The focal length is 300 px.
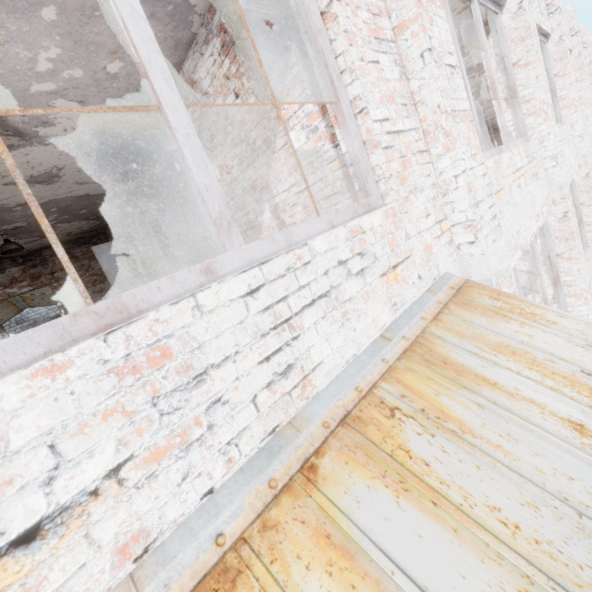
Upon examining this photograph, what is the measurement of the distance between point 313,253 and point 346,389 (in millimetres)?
705

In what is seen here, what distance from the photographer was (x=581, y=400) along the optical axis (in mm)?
1428

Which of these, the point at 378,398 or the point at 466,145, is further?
the point at 466,145

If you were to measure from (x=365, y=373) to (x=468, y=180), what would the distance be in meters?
1.93

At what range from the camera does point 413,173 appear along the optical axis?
228 centimetres

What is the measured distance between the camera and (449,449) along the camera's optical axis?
4.03 ft

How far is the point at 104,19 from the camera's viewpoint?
2715 millimetres

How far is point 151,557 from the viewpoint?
36.9 inches

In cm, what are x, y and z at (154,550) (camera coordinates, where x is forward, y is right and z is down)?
(95, -45, 82)

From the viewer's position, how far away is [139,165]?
5.75 meters

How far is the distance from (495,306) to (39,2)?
420cm

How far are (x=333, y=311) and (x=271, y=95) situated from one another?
8.32 ft

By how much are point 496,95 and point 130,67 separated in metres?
4.97

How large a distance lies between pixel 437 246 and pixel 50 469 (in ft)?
8.49

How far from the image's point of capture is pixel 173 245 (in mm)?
5484

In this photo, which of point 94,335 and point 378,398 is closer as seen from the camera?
point 94,335

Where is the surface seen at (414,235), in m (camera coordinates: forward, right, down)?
(2.20, 0.88, -0.45)

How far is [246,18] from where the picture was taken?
2.79m

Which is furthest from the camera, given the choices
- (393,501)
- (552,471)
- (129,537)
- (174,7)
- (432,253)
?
(174,7)

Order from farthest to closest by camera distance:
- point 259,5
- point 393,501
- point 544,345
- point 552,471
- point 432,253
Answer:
point 259,5 > point 432,253 > point 544,345 > point 552,471 > point 393,501

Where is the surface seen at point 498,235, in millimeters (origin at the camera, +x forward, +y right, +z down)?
(2762, 1886, -565)

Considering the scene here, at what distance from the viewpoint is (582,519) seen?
3.37 ft

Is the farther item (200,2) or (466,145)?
(200,2)
